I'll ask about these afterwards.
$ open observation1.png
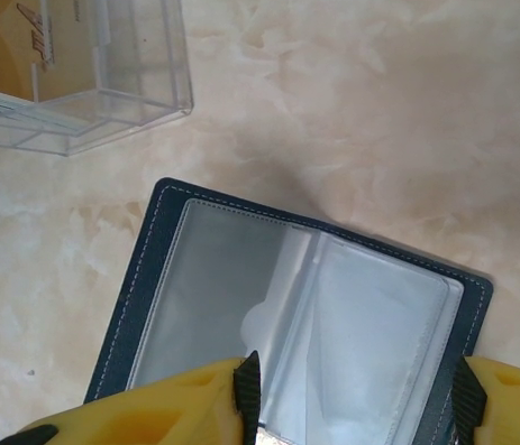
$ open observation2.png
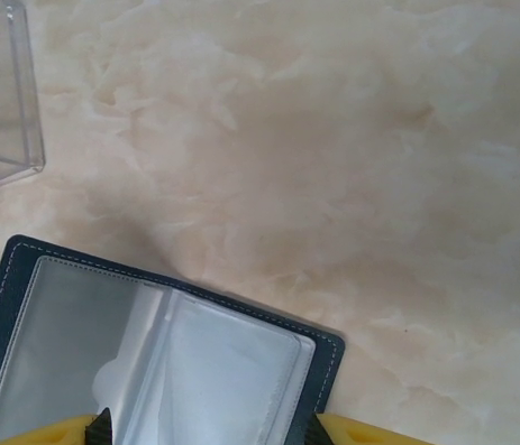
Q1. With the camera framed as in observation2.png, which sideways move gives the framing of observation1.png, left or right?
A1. left

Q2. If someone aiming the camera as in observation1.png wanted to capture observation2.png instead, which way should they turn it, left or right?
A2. right

